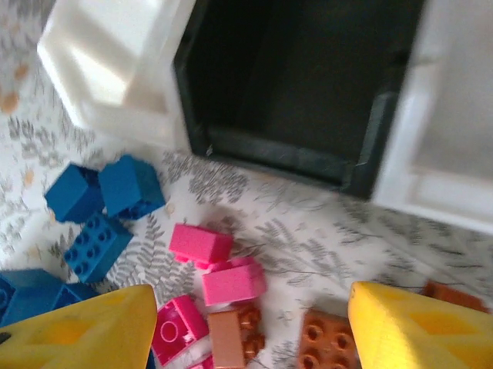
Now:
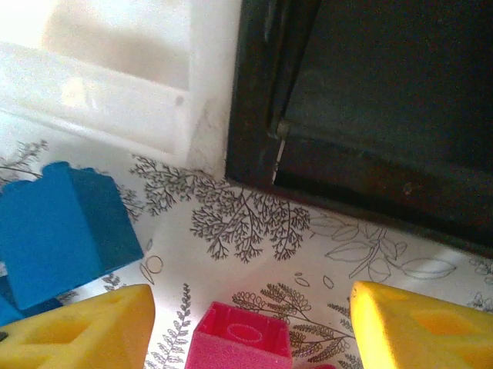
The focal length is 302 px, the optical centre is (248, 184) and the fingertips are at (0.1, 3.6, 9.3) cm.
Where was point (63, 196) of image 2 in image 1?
[128, 171]
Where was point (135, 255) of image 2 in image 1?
[162, 202]
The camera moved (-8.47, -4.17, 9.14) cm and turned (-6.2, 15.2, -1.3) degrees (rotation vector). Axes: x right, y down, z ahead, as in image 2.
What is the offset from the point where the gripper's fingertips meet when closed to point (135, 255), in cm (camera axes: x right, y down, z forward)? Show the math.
Match in image 1: (162, 202)
Lens distortion: small
Without the rotation = (162, 202) rotated by (6.2, -15.2, 1.3) degrees = (66, 166)
Disparity in y = 166 - 255 = -89 px
Pixels from centre = 166 - 184 = -18 px
Depth = (focal length * move down - pixels from centre * move ahead) / disparity = (302 * (-4.17) - (-18) * 9.14) / (-89) = (-1259.34 - (-164.52)) / (-89) = -1094.82 / (-89) = 12.3 cm
Right of the camera = (x - centre x) * depth / focal length = (135 - 248) * 12.3 / 302 = -4.6 cm
Down from the camera = (y - centre y) * depth / focal length = (255 - 184) * 12.3 / 302 = 2.9 cm
Offset = (right, down, depth) - fingertips = (-4.6, 2.9, 12.3) - (0.1, 3.6, 9.3) = (-4.7, -0.7, 3.0) cm
If I closed now, would that point be between the fingertips? no
